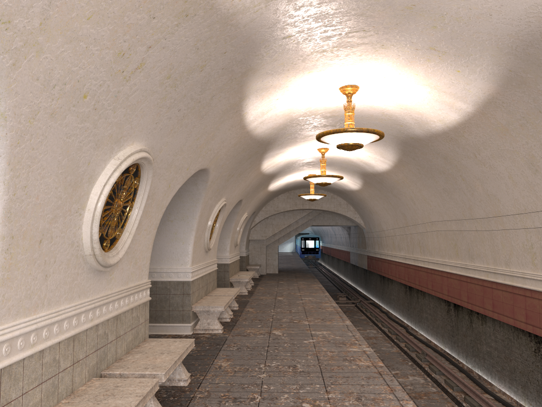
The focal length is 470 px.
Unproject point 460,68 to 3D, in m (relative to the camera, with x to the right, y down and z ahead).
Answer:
(2.27, -1.62, 5.62)

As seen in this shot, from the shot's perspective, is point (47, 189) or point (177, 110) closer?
point (47, 189)

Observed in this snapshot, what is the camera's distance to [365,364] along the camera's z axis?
6.59 meters

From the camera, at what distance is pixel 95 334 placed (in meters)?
4.32

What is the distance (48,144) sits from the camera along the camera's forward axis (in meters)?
2.99

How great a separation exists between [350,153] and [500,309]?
529 cm

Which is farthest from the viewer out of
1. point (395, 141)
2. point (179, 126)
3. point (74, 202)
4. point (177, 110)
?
point (395, 141)

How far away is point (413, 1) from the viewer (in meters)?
4.46

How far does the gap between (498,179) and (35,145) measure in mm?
6846

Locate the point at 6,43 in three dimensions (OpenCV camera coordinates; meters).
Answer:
(-1.26, -0.76, 2.24)

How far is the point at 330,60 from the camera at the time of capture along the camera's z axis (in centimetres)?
583

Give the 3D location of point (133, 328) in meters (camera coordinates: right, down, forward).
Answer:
(-1.58, 1.44, 5.39)

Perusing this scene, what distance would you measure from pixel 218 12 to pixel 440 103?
427 centimetres

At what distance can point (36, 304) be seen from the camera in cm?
329

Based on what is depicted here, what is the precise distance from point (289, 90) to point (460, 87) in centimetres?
226

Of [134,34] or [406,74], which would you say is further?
[406,74]

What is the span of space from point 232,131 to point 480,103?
3430mm

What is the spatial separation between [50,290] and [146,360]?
1737 mm

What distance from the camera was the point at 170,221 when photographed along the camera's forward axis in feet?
28.4

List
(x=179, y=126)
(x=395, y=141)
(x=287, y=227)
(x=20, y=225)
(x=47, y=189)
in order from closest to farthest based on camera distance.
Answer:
(x=20, y=225) → (x=47, y=189) → (x=179, y=126) → (x=395, y=141) → (x=287, y=227)

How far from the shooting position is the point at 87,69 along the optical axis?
294 centimetres

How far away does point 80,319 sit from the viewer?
4006 millimetres

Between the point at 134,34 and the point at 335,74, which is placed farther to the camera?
the point at 335,74
